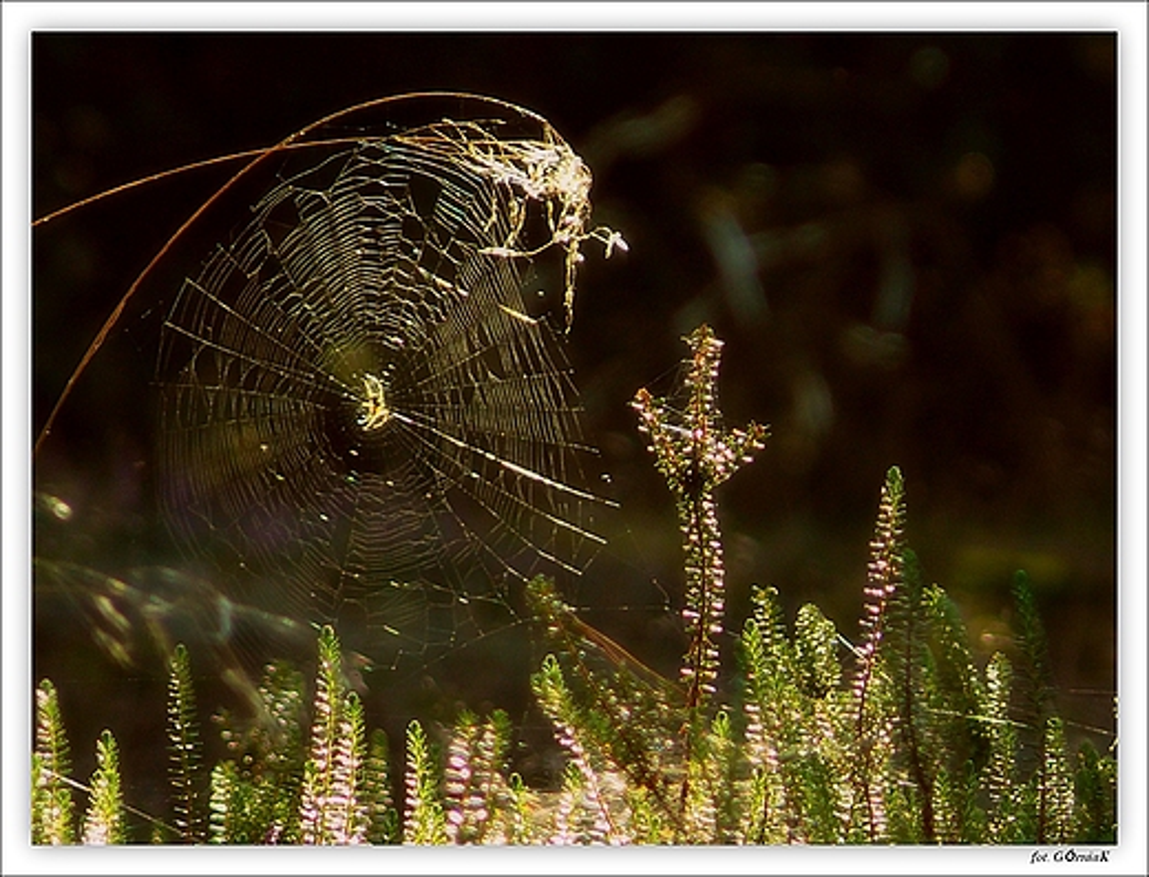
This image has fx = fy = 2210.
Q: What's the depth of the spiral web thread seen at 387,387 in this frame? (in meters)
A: 0.968 m.
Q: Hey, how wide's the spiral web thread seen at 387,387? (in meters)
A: 0.192 m.
